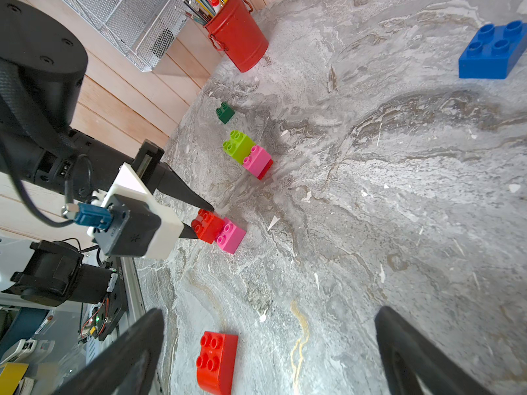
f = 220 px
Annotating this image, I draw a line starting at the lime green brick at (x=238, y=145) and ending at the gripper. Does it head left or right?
Right.
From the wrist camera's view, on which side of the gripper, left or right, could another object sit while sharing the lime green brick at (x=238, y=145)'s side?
Left.
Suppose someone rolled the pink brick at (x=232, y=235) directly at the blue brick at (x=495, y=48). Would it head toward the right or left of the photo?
Right.
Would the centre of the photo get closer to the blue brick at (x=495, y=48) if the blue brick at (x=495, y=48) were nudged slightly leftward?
Yes.
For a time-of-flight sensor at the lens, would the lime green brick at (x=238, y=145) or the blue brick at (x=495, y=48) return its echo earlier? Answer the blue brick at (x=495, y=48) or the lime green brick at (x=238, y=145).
The blue brick.
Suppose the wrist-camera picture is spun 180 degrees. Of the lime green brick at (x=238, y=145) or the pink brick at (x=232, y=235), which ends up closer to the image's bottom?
The lime green brick.
